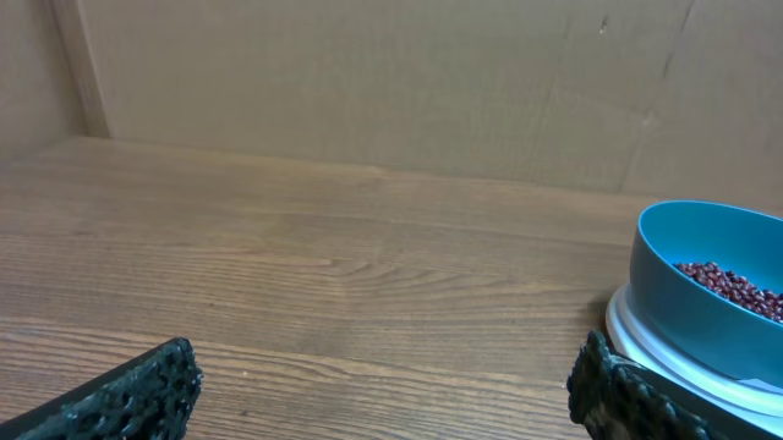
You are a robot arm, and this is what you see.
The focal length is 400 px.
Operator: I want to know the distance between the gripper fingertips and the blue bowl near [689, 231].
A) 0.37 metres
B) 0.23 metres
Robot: A
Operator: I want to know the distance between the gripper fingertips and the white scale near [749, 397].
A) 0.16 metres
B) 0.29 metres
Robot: B
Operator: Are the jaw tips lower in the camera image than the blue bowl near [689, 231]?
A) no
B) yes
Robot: B
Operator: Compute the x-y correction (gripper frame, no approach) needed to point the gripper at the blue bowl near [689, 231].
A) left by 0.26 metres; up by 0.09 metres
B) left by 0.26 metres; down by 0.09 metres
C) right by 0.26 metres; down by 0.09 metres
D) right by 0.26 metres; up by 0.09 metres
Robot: C
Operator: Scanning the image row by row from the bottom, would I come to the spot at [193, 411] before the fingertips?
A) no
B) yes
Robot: B
